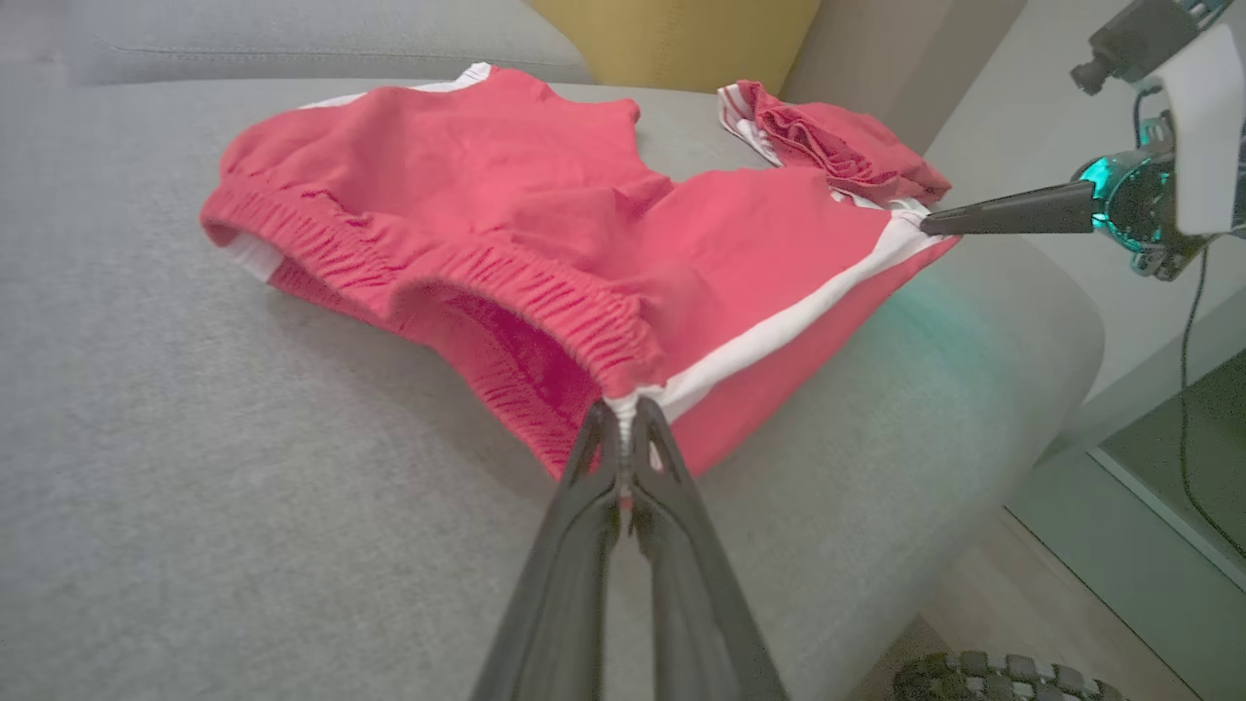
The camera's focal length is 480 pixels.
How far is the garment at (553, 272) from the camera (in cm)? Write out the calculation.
Actual size ≈ 30.5 cm
Endpoints: (227, 250), (891, 295)
Size in the image = √((891 − 227)² + (295 − 250)²) = 666 px
Depth = focal length × actual size / size in the image = 480 × 30.5 / 666 = 22.0 cm
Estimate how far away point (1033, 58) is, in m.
0.735
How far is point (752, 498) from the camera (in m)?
0.199
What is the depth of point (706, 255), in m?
0.251
